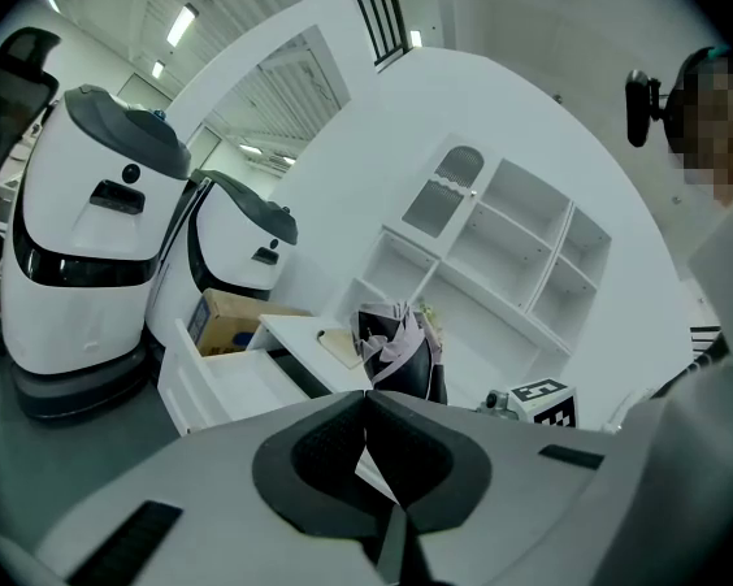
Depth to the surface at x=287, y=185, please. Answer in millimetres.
1432 millimetres

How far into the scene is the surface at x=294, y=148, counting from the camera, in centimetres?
311.8 centimetres

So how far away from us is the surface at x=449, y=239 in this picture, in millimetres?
778 millimetres

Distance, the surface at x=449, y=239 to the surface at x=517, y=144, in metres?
1.061 metres

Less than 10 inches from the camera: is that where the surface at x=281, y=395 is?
no

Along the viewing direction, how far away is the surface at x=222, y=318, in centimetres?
54.9 centimetres

